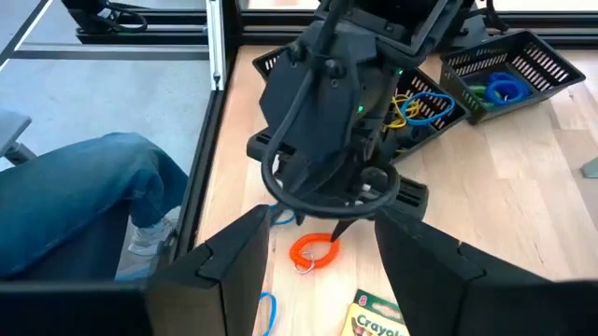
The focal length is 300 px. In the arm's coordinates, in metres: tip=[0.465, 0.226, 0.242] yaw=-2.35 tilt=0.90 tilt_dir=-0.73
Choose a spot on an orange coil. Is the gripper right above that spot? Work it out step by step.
Orange coil: pixel (310, 238)
Where the gripper would land: (322, 304)
Offset right in the picture ≈ -0.012 m
Offset up in the picture ≈ 0.071 m
Picture right, in the arm's axes = (cos(yaw), sin(yaw)) = (cos(-2.35), sin(-2.35)) = (-0.703, -0.711)
Picture up, in the arm's axes = (-sin(yaw), cos(yaw)) = (0.711, -0.703)
Move = offset right × picture right + offset up × picture up = -0.012 × (-0.703, -0.711) + 0.071 × (0.711, -0.703) = (0.059, -0.041) m
Goal = tip + move = (0.465, 0.226) + (0.059, -0.041) = (0.524, 0.185) m
Length of the move = √(0.059² + (-0.041)²) = 0.072 m
Lined up (within 0.02 m)? 0.072 ≥ 0.02, so no
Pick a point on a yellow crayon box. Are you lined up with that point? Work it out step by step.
Yellow crayon box: pixel (375, 316)
Where the gripper would land: (322, 304)
Offset right in the picture ≈ 0.052 m
Offset up in the picture ≈ -0.013 m
Picture right, in the arm's axes = (cos(yaw), sin(yaw)) = (cos(-2.35), sin(-2.35)) = (-0.703, -0.711)
Picture up, in the arm's axes = (-sin(yaw), cos(yaw)) = (0.711, -0.703)
Move = offset right × picture right + offset up × picture up = 0.052 × (-0.703, -0.711) + (-0.013) × (0.711, -0.703) = (-0.046, -0.028) m
Goal = tip + move = (0.465, 0.226) + (-0.046, -0.028) = (0.419, 0.198) m
Length of the move = √((-0.046)² + (-0.028)²) = 0.054 m
Lined up (within 0.02 m)? 0.054 ≥ 0.02, so no
